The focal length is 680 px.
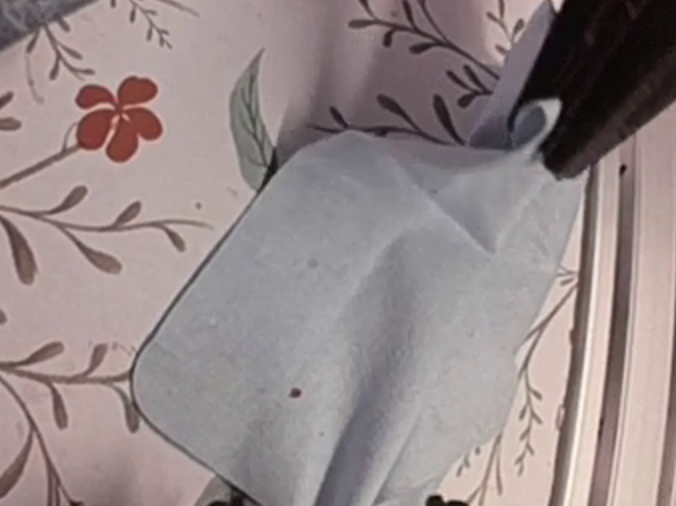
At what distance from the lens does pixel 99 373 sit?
114mm

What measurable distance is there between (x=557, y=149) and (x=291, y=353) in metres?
0.063

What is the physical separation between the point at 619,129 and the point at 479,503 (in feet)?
0.286

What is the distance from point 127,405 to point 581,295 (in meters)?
0.117

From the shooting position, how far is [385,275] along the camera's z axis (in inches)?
5.50

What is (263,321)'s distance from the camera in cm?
13.1

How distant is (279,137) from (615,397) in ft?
0.367

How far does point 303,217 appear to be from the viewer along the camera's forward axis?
0.137 meters

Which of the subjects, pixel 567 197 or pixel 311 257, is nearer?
pixel 311 257

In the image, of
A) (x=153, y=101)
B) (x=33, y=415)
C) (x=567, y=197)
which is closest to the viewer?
(x=33, y=415)

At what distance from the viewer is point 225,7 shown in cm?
14.0

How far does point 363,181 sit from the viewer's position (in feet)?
0.459

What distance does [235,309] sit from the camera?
0.129 meters

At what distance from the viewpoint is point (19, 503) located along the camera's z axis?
103 mm

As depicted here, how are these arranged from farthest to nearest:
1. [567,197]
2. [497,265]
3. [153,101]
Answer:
[567,197]
[497,265]
[153,101]

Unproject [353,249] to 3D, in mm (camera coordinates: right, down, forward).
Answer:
(3, -1, 139)

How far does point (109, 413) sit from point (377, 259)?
0.201ft

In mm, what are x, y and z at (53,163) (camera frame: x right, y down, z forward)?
(-52, -16, 117)

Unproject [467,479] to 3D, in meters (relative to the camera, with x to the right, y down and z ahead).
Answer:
(0.028, 0.051, 0.145)

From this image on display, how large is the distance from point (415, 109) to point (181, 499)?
3.97 inches

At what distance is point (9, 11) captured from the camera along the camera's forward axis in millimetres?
66

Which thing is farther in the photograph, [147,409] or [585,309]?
[585,309]

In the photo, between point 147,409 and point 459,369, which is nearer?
point 147,409
